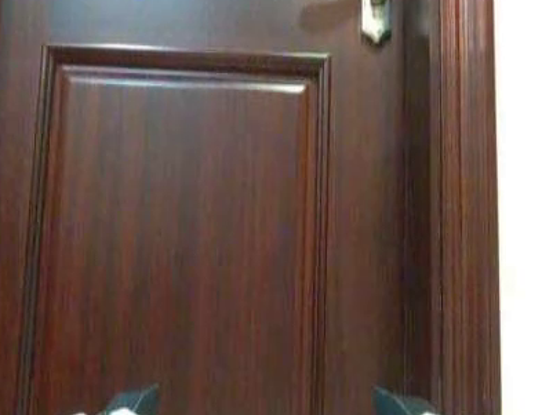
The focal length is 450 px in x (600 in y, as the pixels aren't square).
From where the picture was taken, the point at <43, 281> is about 0.640 m away.
The depth at the point at <244, 233> is 0.671 m.
Going straight from the point at <488, 144> to the point at <42, 32> covers 0.661 m.
The nearer to the camera, of the point at <312, 188> and the point at <488, 144>, is the point at <488, 144>.
Straight-line distance, the point at <312, 188> to the point at <43, 281>: 0.416 m.
The direct distance between the point at <177, 153> and the point at <473, 371> works out to 0.461 m.
From the viewpoint of this photo, the point at <42, 32> is 0.697 m away.
Comparing the point at <177, 153> with the point at <473, 371>, the object at greater depth is the point at <177, 153>.
